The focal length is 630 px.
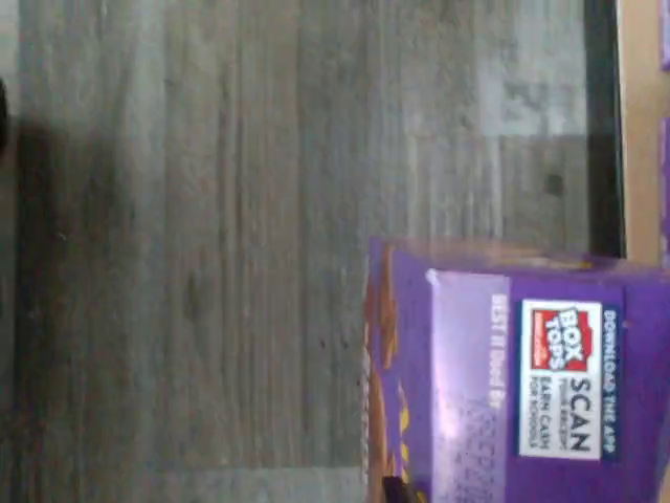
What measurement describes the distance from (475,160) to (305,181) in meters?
0.134

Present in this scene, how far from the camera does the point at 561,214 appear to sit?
0.490 meters

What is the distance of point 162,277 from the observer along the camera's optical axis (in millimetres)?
483

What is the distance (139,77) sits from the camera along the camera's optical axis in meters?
0.493

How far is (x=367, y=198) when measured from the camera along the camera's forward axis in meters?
0.489

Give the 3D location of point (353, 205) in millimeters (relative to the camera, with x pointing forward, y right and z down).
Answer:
(488, 7, -44)

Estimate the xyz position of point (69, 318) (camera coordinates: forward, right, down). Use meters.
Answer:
(0.480, -0.207, 0.041)

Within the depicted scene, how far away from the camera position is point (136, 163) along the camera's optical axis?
0.488 metres

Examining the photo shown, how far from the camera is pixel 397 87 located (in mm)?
495

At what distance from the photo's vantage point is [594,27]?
1.641 feet

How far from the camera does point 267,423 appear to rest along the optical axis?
476 millimetres

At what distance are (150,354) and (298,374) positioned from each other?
0.113 meters

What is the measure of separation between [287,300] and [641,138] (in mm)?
273

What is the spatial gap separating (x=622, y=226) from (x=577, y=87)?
0.133m

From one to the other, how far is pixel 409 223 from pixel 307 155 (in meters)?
0.096

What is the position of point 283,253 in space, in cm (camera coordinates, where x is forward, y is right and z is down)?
(48.5, -4.7, -0.8)

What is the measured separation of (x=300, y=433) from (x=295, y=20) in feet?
1.045

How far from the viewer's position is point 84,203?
0.486m
